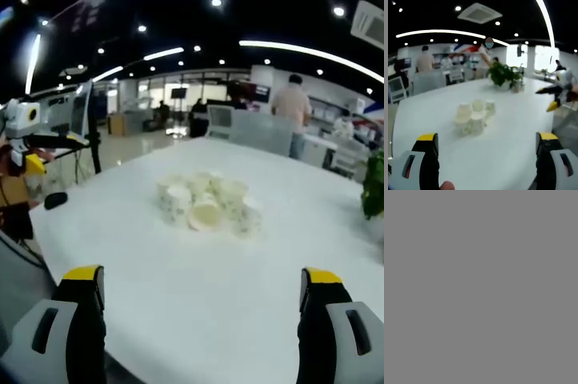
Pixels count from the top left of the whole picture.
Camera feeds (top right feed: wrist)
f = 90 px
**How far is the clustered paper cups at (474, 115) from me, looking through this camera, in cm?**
36.4 centimetres

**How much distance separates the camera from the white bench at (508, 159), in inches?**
9.1 inches

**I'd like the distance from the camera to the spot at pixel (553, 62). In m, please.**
3.223 metres

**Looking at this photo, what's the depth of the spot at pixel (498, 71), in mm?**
826 millimetres

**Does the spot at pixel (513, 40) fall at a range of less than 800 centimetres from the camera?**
Yes

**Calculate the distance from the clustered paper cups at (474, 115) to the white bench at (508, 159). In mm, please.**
232 millimetres

